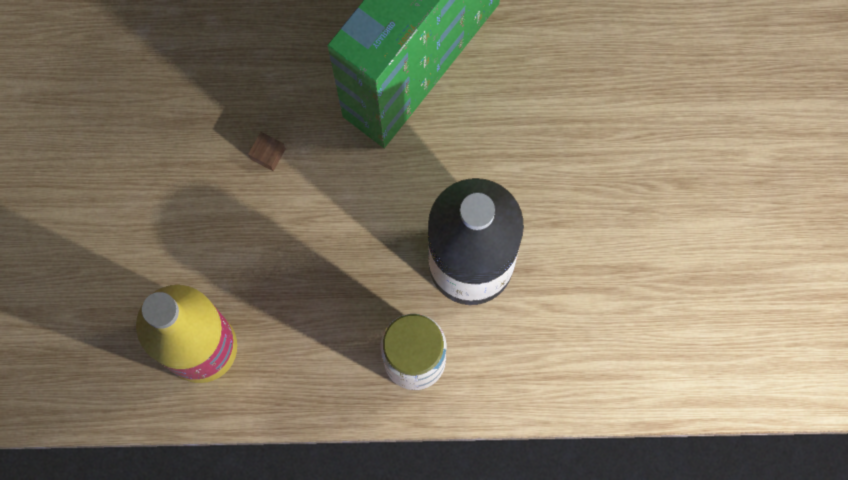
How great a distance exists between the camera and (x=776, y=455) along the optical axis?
2.591 m

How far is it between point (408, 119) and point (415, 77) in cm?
13.3

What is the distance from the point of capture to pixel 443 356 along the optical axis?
1.853 m

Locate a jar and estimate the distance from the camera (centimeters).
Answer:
[414,351], 183.5 centimeters

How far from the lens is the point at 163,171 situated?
201.6 centimetres

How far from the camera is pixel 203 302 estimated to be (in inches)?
70.62

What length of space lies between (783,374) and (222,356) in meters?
0.573

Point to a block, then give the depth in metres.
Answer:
(267, 151), 1.991 metres

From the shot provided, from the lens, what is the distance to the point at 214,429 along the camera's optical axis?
6.471ft

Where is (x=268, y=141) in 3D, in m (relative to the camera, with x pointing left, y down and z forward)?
(0.160, -0.102, 1.993)

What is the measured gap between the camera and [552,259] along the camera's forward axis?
1999mm

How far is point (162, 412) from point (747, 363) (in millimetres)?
601

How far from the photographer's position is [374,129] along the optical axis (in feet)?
6.417

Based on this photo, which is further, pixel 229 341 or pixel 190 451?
pixel 190 451

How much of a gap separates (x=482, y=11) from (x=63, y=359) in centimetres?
55.9

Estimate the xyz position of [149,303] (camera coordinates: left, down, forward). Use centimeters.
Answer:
(24.0, 5.6, 169.0)

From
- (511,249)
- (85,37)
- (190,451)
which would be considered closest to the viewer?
(511,249)

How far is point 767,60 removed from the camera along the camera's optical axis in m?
2.032

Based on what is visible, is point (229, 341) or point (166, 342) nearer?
point (166, 342)
